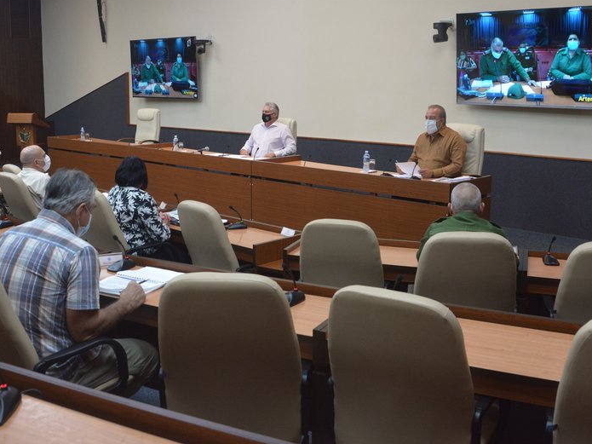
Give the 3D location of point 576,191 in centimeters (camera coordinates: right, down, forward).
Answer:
(283, -31, 699)

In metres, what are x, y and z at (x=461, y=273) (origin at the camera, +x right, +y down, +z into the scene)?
(0.73, 0.23, 3.06)

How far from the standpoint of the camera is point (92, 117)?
12.5 m

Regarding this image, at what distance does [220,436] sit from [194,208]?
2.57m

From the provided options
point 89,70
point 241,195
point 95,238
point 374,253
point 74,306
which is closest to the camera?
point 74,306

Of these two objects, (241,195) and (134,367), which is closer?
(134,367)

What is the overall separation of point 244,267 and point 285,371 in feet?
5.94

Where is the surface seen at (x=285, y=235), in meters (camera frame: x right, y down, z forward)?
(-0.07, 0.09, 4.47)

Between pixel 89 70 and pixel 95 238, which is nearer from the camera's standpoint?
pixel 95 238

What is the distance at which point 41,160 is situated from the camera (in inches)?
221

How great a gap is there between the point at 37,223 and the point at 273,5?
753 centimetres

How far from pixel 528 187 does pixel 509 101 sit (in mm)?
918

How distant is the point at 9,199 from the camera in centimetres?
547

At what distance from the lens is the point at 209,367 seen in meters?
2.27

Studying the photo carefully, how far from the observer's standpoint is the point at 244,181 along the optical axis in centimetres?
688

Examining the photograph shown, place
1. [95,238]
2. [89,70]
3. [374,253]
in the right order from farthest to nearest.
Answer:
[89,70] > [95,238] > [374,253]

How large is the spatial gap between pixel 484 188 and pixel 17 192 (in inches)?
148

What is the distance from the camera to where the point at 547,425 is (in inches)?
77.0

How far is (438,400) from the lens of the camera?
2034 millimetres

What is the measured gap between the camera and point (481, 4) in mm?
7376

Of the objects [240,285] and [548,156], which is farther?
[548,156]

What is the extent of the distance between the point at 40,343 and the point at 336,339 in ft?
3.68

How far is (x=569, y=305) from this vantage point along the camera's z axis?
3.06 metres
